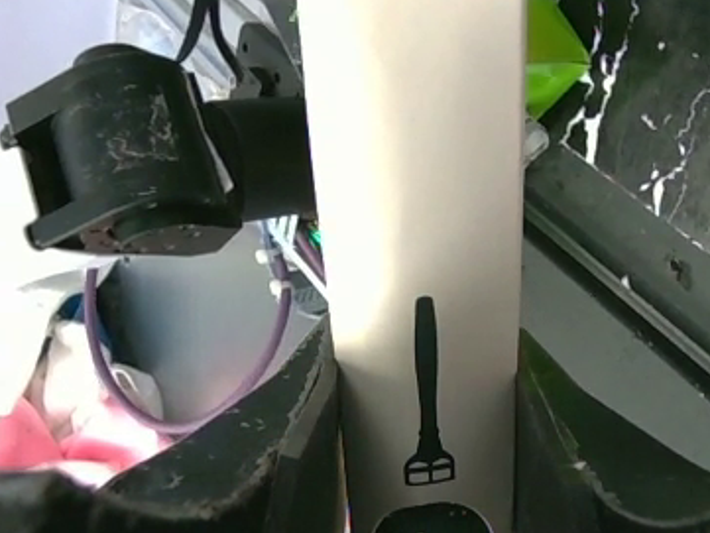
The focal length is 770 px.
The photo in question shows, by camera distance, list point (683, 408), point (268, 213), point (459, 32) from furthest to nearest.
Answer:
point (268, 213) > point (683, 408) > point (459, 32)

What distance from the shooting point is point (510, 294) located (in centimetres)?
11.1

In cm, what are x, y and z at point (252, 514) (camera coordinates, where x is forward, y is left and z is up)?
(7.2, 0.9, -2.2)

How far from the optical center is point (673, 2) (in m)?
0.246

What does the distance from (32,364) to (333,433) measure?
2.102ft

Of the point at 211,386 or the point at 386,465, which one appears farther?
the point at 211,386

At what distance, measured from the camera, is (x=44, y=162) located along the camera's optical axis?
33.4cm

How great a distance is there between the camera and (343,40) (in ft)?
0.314

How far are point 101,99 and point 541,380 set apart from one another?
0.263 meters

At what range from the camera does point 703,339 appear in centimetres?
27.1

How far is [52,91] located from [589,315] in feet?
0.780

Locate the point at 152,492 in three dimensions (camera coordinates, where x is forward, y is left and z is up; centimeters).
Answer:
(7.4, 1.8, -2.1)

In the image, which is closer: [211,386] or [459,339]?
[459,339]

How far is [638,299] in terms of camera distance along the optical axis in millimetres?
292

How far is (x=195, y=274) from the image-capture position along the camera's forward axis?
0.599 metres

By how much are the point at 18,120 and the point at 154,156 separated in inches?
2.37

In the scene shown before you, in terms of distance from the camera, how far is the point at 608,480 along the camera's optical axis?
2.92 inches

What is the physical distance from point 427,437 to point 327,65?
5.9 cm

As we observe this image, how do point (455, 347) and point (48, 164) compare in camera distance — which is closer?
point (455, 347)

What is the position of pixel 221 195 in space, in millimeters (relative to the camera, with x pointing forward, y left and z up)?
(342, 57, 31)

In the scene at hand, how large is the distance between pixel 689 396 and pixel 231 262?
35.2cm

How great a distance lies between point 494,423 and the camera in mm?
121

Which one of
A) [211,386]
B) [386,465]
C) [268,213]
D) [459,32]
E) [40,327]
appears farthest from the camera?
[40,327]
